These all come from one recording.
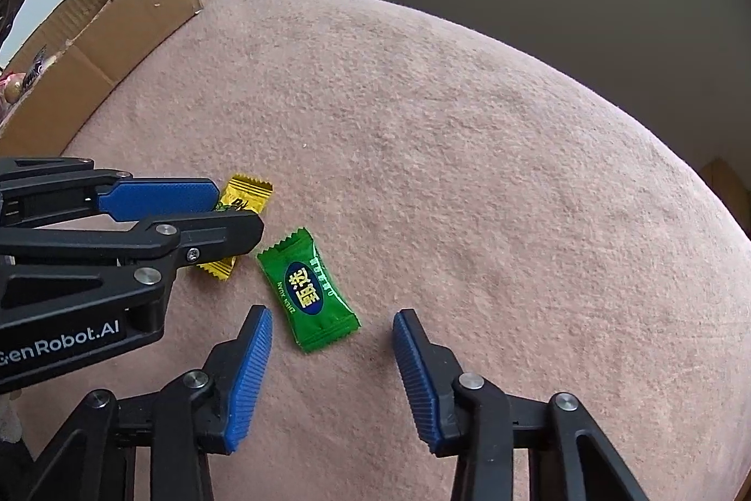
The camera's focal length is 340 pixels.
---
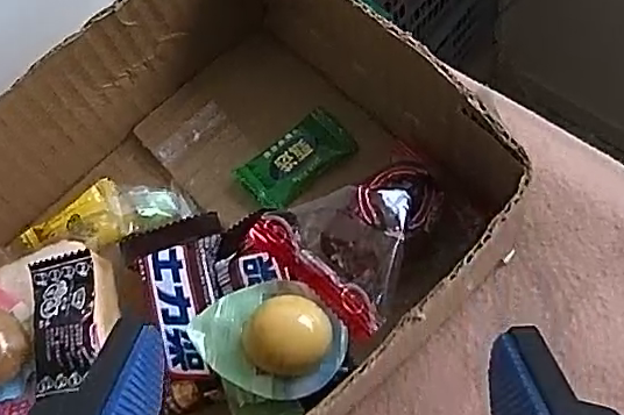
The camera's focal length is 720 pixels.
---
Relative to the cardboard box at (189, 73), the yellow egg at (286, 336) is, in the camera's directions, 4.9 cm right, 9.5 cm down and 9.9 cm back.
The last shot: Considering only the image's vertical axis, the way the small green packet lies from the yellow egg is up.
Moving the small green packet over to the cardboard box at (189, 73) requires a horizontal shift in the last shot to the left.
